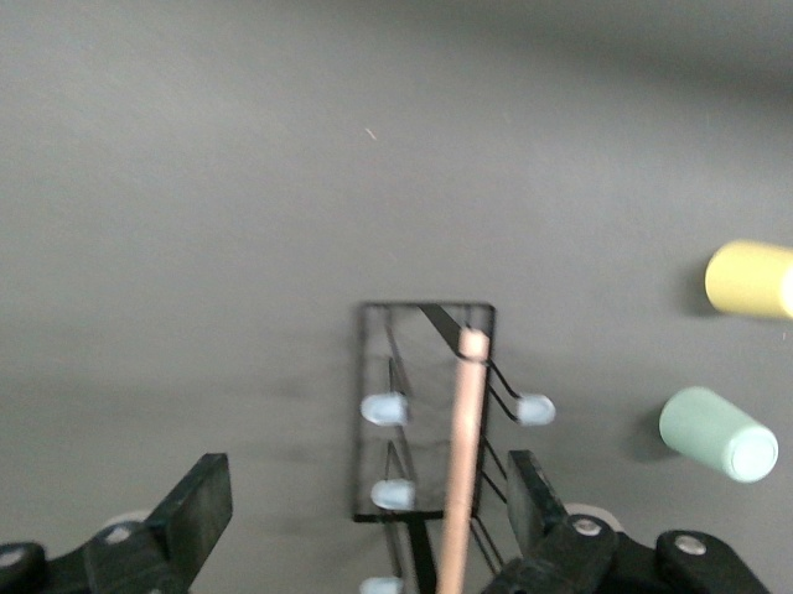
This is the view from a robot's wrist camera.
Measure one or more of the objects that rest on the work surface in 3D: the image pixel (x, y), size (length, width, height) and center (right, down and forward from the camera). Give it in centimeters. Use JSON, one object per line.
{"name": "green cup", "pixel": [699, 423], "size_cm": [5.9, 5.0, 9.4], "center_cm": [31.2, 13.2, 47.0]}

